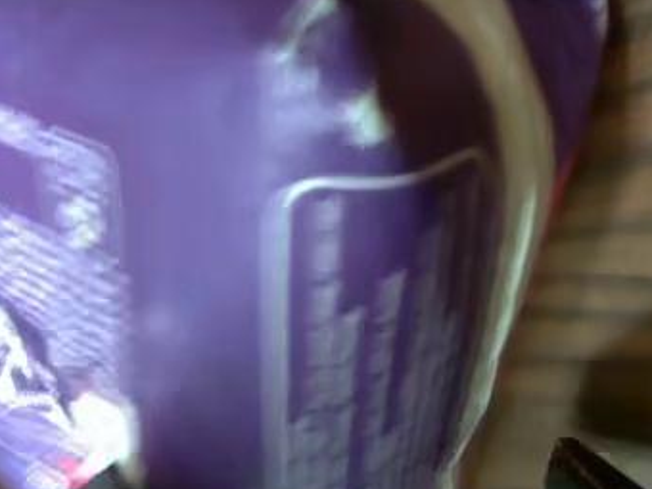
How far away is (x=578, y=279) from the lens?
0.293ft

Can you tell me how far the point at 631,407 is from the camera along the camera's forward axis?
0.09m

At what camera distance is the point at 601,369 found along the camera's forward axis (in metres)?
0.09

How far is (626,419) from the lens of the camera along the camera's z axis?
93 millimetres

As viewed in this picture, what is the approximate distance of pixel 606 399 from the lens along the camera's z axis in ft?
0.31

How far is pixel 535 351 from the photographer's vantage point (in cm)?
10.0

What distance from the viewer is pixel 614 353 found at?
9.0 centimetres

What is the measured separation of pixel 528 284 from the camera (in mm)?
95

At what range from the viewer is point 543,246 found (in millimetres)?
91
